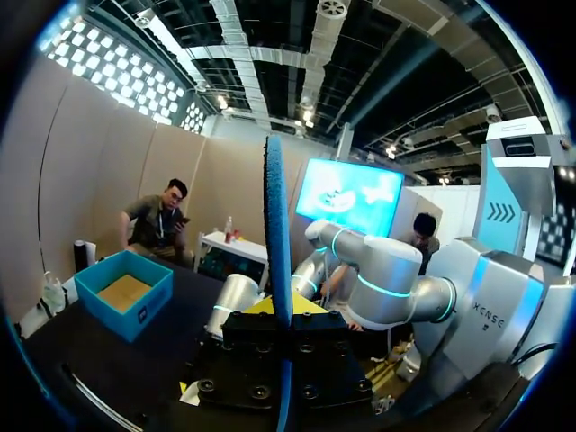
what is distance of the spot at pixel (366, 72) to the camera
Answer:
Close to 2.97 m.
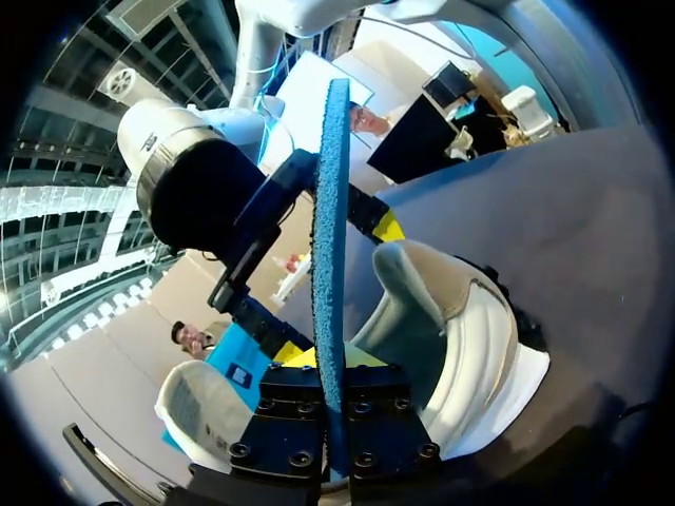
what is distance of the spot at pixel (267, 228) to the camera
Answer:
Close to 0.15 m.
